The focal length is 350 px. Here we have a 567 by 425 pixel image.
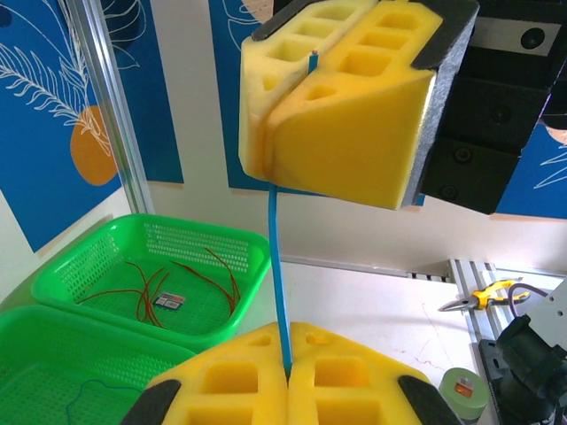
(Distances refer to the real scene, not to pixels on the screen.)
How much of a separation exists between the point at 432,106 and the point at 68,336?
606mm

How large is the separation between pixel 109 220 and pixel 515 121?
2.666ft

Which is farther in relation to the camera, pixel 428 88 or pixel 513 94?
pixel 513 94

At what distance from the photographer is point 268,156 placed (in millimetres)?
70

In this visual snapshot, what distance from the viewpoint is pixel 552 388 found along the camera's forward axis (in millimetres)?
395

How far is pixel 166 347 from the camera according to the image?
1.529ft

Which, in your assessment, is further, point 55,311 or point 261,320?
point 261,320

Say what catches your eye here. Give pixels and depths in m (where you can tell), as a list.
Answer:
- faint thin wire (81, 390)
- small green roll (462, 391): 0.394 m
- thin blue cable (276, 257)

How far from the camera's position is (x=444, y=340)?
0.579 meters

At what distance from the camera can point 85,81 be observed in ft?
2.191

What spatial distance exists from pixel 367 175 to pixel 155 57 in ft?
2.339

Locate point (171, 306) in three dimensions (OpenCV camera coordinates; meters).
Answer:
(-0.210, 0.177, 0.648)

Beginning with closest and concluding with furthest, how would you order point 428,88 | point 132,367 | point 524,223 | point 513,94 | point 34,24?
1. point 428,88
2. point 513,94
3. point 132,367
4. point 34,24
5. point 524,223

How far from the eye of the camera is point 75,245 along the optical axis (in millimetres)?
657

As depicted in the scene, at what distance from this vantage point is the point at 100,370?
522mm

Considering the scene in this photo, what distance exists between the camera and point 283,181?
7.3cm

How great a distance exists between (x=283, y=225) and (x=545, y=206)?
51.9 centimetres

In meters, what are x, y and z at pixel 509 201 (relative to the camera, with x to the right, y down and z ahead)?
(0.428, -0.020, 0.654)
